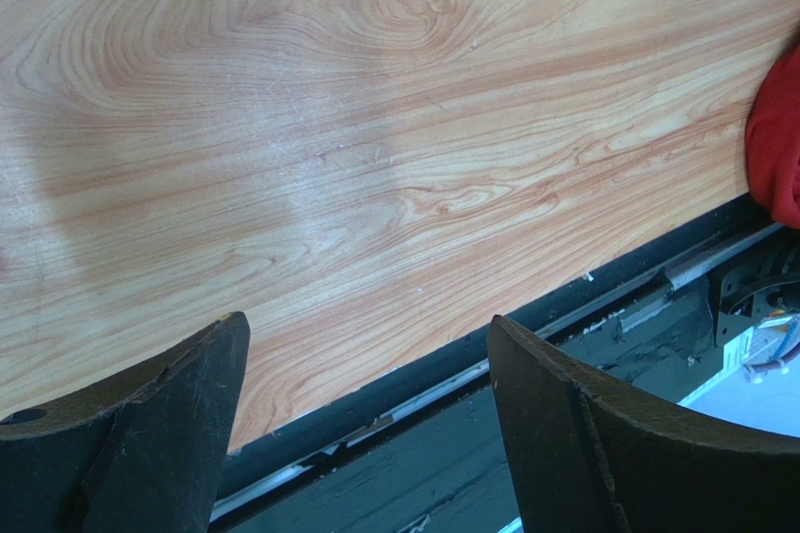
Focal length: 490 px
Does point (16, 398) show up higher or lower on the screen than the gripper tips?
Lower.
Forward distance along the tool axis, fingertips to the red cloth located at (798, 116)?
20.3 centimetres.
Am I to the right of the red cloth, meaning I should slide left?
No.
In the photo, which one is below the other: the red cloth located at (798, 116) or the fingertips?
The fingertips.
